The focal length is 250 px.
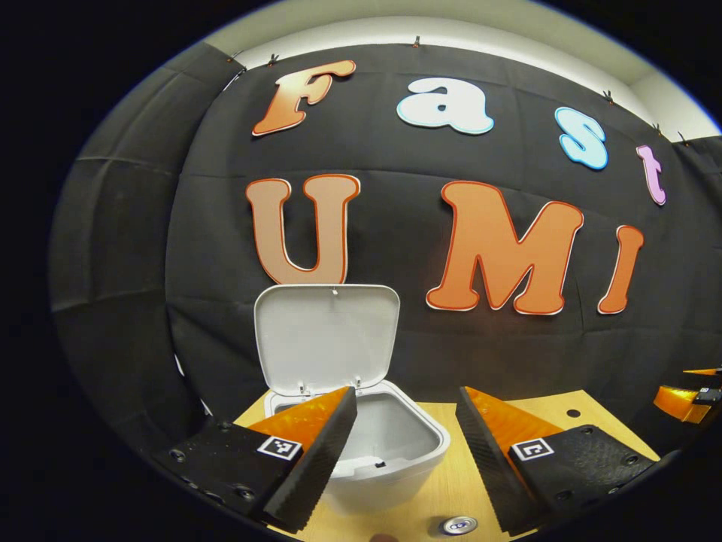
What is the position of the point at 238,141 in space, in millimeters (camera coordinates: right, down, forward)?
(-407, -445, 576)

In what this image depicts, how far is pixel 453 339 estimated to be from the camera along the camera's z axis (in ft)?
1.831

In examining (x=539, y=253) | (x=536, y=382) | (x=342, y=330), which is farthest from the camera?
(x=536, y=382)

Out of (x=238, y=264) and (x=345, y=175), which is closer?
(x=345, y=175)

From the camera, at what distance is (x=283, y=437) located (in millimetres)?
78

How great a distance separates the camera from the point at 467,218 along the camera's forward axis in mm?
481

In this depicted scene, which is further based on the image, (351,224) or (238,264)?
(238,264)

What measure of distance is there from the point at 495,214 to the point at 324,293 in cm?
41.4

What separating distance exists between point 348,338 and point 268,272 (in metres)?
0.354

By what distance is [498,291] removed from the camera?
500 millimetres

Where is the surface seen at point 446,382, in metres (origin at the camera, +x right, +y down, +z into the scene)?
(0.235, 0.369, 0.601)

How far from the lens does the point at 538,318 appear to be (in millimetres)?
494

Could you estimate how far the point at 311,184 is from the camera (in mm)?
521

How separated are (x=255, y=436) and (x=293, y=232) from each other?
0.551 metres

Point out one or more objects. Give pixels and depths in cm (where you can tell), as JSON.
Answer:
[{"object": "worktop", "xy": [603, 414]}, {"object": "bin", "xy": [383, 451], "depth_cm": 41.8}]

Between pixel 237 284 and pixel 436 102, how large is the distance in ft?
2.548

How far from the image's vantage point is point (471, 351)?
1.828 ft

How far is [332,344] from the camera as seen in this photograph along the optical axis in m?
0.364
